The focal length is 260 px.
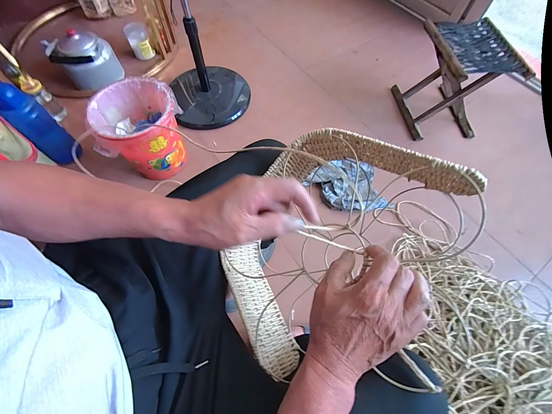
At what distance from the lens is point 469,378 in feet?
2.029

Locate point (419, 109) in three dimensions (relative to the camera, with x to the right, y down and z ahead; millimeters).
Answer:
(667, -451, 1216)

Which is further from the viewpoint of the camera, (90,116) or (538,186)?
(538,186)

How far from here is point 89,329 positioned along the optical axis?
0.255 metres

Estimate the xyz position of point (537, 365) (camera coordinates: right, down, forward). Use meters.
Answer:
(0.619, 0.375, 0.620)

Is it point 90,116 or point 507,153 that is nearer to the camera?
point 90,116

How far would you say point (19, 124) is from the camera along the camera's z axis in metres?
0.807

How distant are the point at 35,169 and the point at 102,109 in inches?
25.91

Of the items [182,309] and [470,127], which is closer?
[182,309]

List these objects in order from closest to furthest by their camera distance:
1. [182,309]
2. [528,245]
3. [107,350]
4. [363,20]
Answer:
[107,350], [182,309], [528,245], [363,20]

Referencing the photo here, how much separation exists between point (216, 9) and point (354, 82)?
865mm

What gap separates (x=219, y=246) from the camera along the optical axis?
28.2cm

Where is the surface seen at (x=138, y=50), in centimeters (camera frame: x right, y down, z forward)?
(-63.9, -72.5, 121.9)

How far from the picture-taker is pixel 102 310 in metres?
0.282

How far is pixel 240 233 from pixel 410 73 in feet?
4.316

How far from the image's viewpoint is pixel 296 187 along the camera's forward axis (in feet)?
0.920

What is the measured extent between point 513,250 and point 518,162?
1.245 ft

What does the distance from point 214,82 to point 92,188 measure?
98.9 cm

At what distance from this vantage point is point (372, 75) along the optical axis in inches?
48.71

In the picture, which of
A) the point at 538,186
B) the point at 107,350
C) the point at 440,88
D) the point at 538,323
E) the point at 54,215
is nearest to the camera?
the point at 107,350

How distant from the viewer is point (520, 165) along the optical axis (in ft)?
3.287

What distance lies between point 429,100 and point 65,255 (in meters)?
1.419

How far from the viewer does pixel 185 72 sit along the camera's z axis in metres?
1.180
